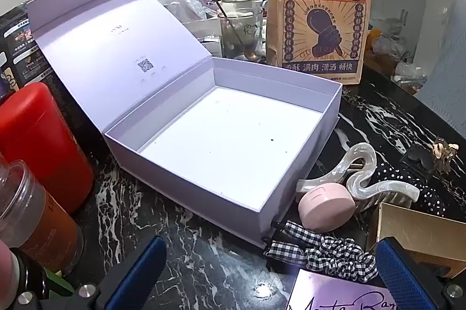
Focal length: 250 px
open gripper how much for the pink round case? 4.8 cm.
What's farther from the viewpoint: the pink round case or the lavender box? The lavender box.
Is the tall paper bag farther from the camera than the checked scrunchie, or is it the other way around? The tall paper bag.
Where along the depth axis is the purple card, counting from the camera? 16.8 cm.
